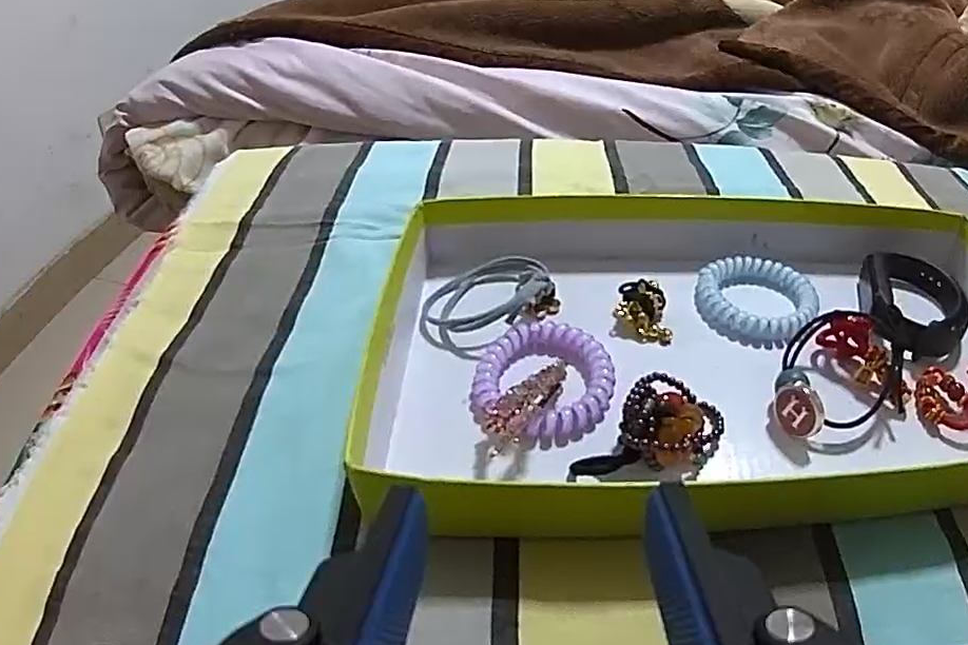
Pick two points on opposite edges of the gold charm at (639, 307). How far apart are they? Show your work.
Physical size ≈ 2.7 cm
Opposite edges: (634, 280), (646, 343)
Size in pixels = √((646 - 634)² + (343 - 280)²) = 64 px
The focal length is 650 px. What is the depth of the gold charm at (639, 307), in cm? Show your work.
Distance = focal length × physical size / size in pixels = 650 × 2.7 / 64 = 27.4 cm
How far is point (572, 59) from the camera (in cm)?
66.0
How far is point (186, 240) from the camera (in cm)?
32.2
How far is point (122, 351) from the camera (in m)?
0.256
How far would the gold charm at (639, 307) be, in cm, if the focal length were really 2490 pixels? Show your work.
Distance = focal length × physical size / size in pixels = 2490 × 2.7 / 64 = 105.0 cm
